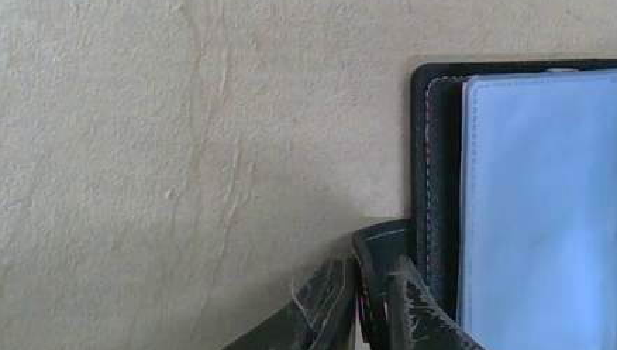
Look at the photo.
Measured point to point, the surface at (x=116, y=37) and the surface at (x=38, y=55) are 1.6 cm apart.
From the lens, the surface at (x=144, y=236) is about 14.9 cm away.
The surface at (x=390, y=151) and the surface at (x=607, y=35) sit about 7.3 cm from each other.
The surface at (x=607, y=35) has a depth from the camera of 16.3 cm.
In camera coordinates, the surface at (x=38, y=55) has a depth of 13.7 cm.
